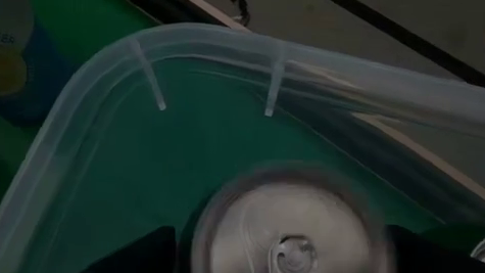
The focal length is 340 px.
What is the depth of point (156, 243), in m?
0.090
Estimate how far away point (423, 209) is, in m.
0.232
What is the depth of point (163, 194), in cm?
23.2
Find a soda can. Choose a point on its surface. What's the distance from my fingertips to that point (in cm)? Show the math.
Where the fingertips would meet: pixel (269, 237), depth: about 10.9 cm
Soda can: pixel (288, 264), depth: about 8.1 cm
Ahead = object depth - fingertip depth = 8.1 - 10.9 = -2.8 cm
Right of the fingertips: about 0.2 cm
Down from the fingertips: about 0.2 cm
Distance = sqrt(ahead^2 + right^2 + down^2) = sqrt((-2.8)^2 + 0.2^2 + 0.2^2) = 2.8 cm
